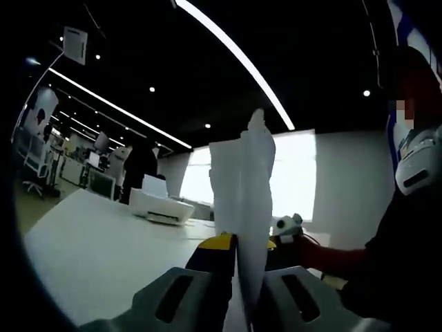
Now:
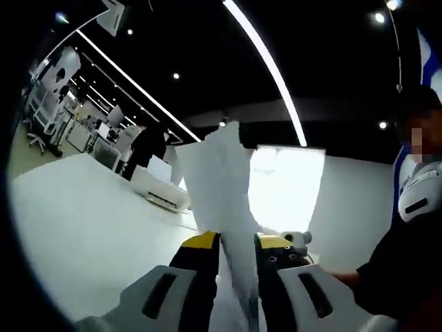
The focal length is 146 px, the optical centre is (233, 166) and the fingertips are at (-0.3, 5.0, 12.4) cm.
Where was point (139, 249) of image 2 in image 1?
[146, 271]
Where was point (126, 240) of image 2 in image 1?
[132, 265]
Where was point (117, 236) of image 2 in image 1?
[123, 264]
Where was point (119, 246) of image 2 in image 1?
[127, 273]
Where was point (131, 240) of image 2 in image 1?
[137, 264]
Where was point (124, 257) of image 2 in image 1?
[133, 282]
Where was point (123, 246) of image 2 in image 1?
[130, 272]
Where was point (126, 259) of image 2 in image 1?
[134, 283]
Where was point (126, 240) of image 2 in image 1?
[131, 266]
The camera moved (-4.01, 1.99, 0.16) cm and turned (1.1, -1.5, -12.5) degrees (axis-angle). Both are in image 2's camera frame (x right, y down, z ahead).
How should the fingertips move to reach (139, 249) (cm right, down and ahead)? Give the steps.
Match in image 1: (146, 271)
Lens distortion: too large to triangulate
Estimated depth ≈ 21.3 cm
Right of the camera ≈ -18.8 cm
Down from the camera ≈ 16.6 cm
Offset = (right, down, depth) - fingertips = (-18.8, 16.6, 21.3) - (-0.3, 5.0, 12.4) = (-18.5, 11.6, 8.9) cm
Would the fingertips close on that exact spot? no
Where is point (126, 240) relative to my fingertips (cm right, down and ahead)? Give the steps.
Match in image 1: (132, 265)
Lens distortion: too large to triangulate
Estimated depth ≈ 21.0 cm
Right of the camera ≈ -21.9 cm
Down from the camera ≈ 15.0 cm
Offset = (right, down, depth) - fingertips = (-21.9, 15.0, 21.0) - (-0.3, 5.0, 12.4) = (-21.6, 10.0, 8.6) cm
Would the fingertips close on that exact spot? no
